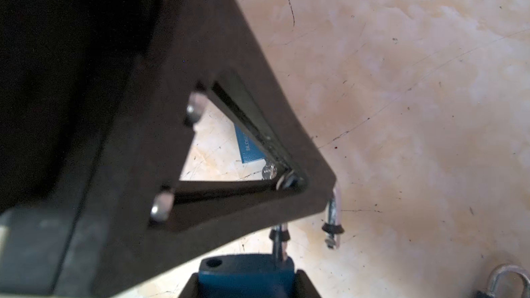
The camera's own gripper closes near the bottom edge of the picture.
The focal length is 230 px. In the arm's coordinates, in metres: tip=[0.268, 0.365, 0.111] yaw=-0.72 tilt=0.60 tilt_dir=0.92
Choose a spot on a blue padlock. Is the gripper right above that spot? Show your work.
Blue padlock: at (246, 285)
Going straight down, the gripper lands at: (242, 287)
Offset right in the picture ≈ 0.002 m
Offset up in the picture ≈ 0.006 m
Picture right, in the arm's axes = (cos(yaw), sin(yaw)) = (cos(-0.72), sin(-0.72)) = (0.752, -0.659)
Picture up, in the arm's axes = (-sin(yaw), cos(yaw)) = (0.659, 0.752)
Move = offset right × picture right + offset up × picture up = 0.002 × (0.752, -0.659) + 0.006 × (0.659, 0.752) = (0.005, 0.003) m
Target = tip + move = (0.268, 0.365) + (0.005, 0.003) = (0.273, 0.368) m
Distance to move = √(0.005² + 0.003²) = 0.006 m
Lined up (within 0.02 m)? 0.006 < 0.02, so yes
